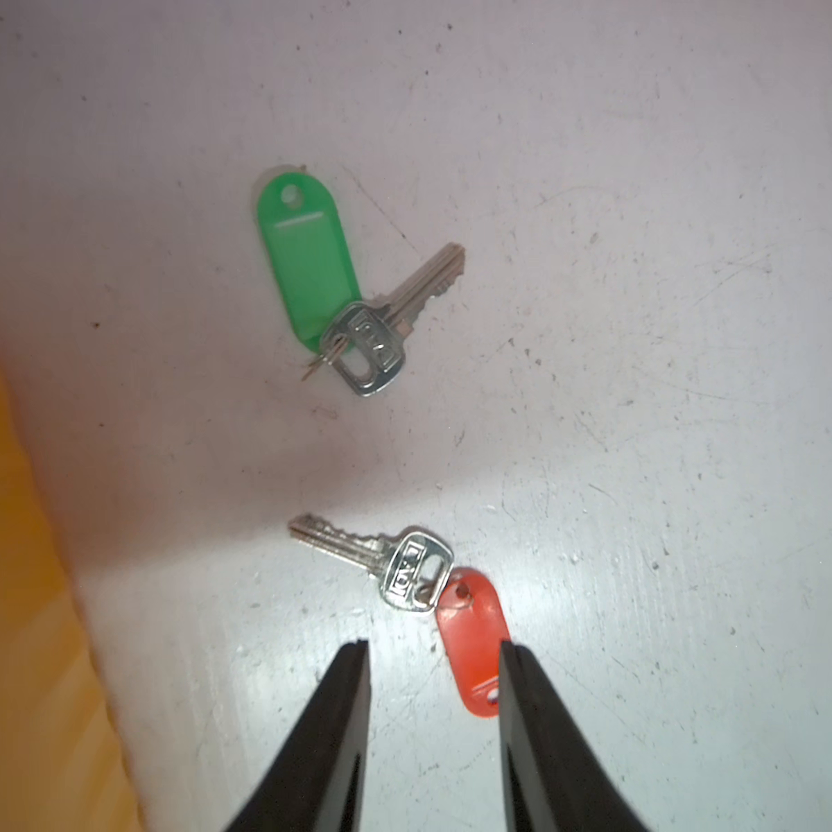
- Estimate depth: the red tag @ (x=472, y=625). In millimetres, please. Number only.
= 155
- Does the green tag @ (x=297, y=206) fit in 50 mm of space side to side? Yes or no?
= yes
